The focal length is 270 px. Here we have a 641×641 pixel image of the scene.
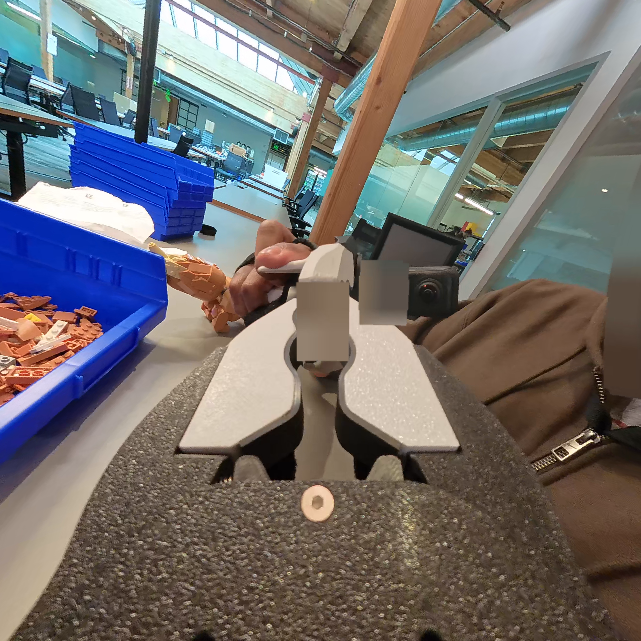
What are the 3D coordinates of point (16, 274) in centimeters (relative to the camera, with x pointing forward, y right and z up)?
(29.6, -33.5, 5.0)

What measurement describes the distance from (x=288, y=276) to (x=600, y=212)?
223.8 cm

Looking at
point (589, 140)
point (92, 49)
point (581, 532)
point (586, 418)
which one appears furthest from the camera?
point (92, 49)

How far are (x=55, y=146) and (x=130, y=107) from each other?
1.702 meters

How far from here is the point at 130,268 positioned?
301 mm

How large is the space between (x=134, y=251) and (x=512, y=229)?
2370 millimetres

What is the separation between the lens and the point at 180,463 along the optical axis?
2.37 inches

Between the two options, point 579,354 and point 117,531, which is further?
point 579,354

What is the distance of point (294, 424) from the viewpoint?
0.073m

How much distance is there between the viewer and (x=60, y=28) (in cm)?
457.0

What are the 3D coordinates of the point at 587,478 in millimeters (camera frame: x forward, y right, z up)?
(200, 199, -117)

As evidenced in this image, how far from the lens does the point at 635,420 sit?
204mm

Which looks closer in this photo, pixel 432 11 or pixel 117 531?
pixel 117 531

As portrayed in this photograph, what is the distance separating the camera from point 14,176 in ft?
7.255

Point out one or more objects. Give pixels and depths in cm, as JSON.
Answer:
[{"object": "grey desk", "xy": [194, 350], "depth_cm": 34.3}, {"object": "blue bin", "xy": [86, 284], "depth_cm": 30.5}]

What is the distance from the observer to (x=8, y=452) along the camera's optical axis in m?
0.162

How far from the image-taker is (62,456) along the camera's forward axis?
195 mm

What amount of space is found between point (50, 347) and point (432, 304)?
13.88 inches
